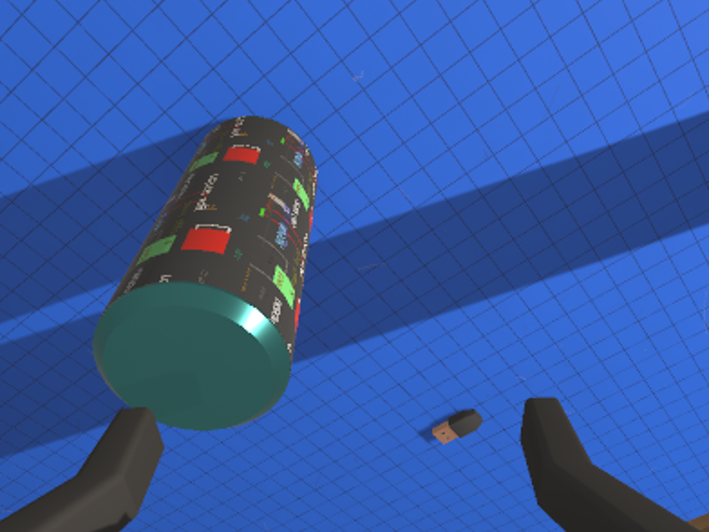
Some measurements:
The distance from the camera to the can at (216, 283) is 157mm.
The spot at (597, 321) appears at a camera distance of 320mm.
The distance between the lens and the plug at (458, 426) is 353mm.
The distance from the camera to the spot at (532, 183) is 279mm.
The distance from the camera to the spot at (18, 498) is 403mm.
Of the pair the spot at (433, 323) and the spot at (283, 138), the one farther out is the spot at (433, 323).
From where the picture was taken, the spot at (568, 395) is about 349mm away.
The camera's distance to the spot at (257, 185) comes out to 209mm.
